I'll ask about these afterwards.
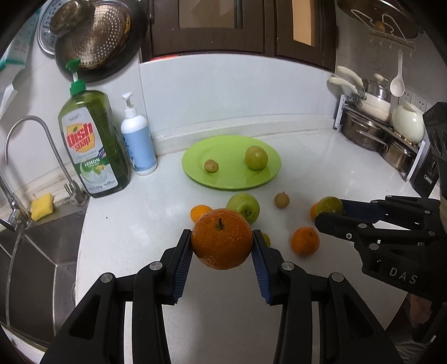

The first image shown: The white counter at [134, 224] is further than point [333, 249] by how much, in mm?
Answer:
49 millimeters.
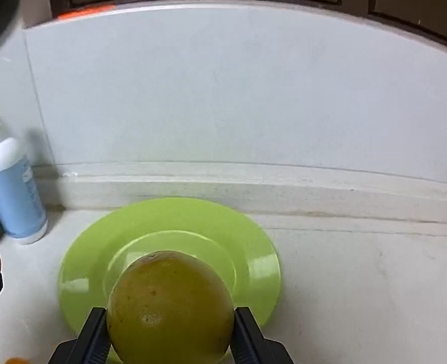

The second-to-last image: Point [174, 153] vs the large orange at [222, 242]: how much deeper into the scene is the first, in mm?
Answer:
346 millimeters.
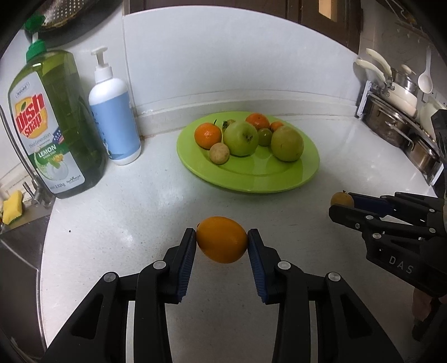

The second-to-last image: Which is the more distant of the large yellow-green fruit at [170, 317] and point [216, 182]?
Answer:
Point [216, 182].
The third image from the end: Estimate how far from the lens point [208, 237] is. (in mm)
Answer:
95 millimeters.
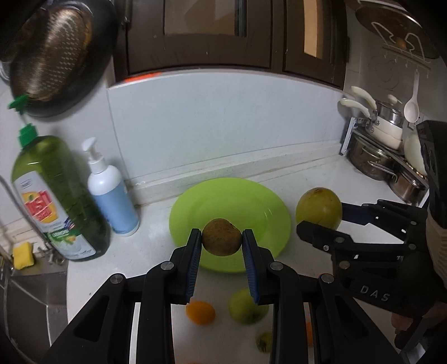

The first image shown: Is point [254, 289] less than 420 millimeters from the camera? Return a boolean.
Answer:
True
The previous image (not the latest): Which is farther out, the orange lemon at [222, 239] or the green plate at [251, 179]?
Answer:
The green plate.
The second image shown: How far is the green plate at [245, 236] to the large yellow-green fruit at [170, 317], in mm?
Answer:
248 millimeters.
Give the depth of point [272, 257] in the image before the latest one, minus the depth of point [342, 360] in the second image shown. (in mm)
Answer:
-145 millimeters.
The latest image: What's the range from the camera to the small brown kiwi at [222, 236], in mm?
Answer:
111 millimeters.
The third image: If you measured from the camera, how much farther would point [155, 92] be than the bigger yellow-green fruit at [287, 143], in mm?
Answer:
47 millimeters.
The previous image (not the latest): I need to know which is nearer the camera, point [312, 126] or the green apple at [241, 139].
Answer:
The green apple at [241, 139].
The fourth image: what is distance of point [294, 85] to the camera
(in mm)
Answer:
334 millimeters.
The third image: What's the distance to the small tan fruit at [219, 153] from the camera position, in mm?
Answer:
220 millimeters.
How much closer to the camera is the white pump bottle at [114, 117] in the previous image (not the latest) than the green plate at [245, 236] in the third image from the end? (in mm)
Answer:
151 millimeters.
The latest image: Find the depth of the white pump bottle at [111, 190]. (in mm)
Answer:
218 millimeters.
